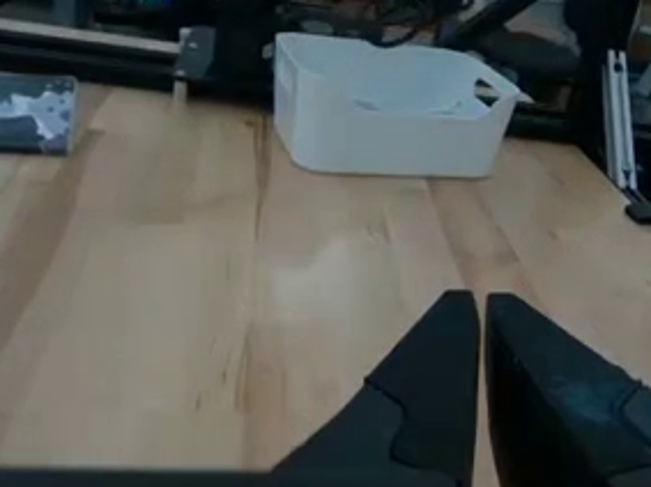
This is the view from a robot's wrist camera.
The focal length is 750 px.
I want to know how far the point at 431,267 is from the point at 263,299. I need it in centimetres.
12.1
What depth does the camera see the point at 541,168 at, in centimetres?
69.6
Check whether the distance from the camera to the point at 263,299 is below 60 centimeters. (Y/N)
Y
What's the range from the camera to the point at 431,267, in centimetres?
49.1
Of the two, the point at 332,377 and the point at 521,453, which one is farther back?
point at 332,377
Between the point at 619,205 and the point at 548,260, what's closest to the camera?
point at 548,260
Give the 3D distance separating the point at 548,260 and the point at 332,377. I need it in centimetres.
21.8
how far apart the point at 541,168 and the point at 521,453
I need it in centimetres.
64.7
